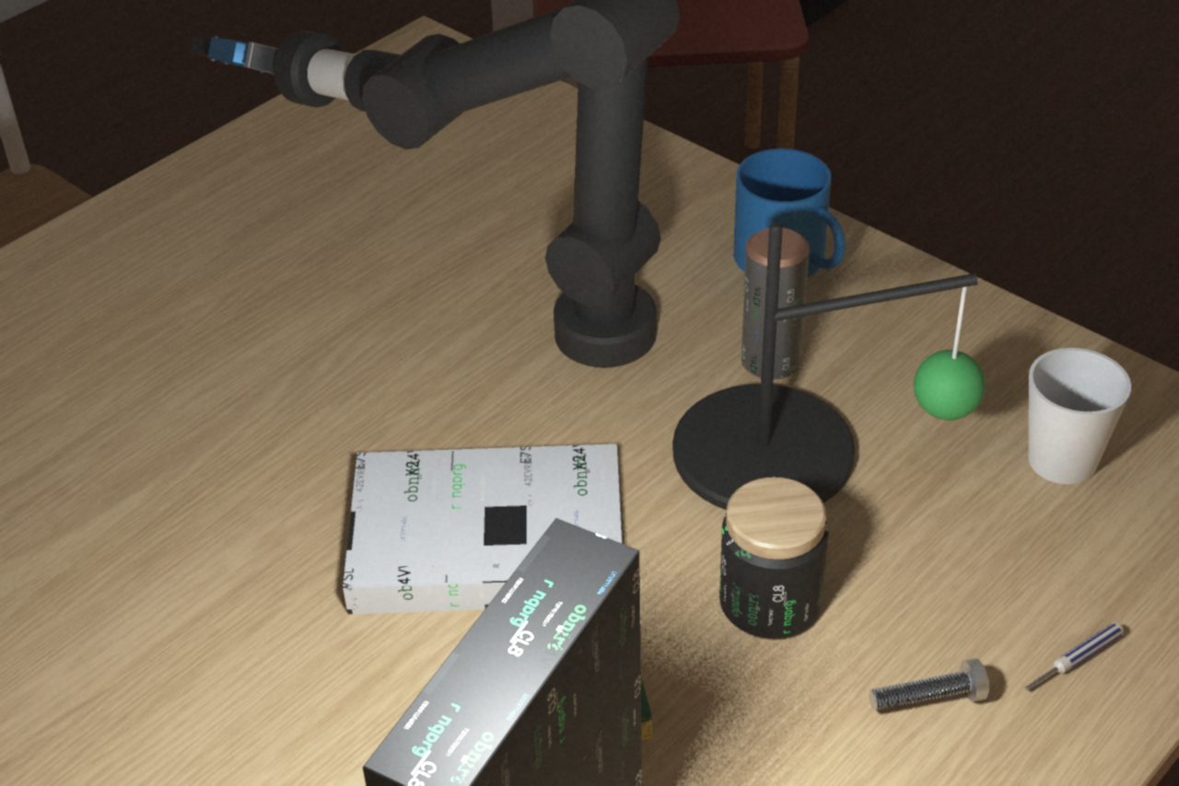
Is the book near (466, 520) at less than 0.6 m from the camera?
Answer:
no
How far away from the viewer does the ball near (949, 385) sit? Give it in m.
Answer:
It's about 1.37 m away.
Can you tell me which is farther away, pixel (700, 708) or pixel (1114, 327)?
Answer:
Pixel (1114, 327) is deeper.
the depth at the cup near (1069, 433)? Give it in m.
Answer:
Looks like 1.39 m.
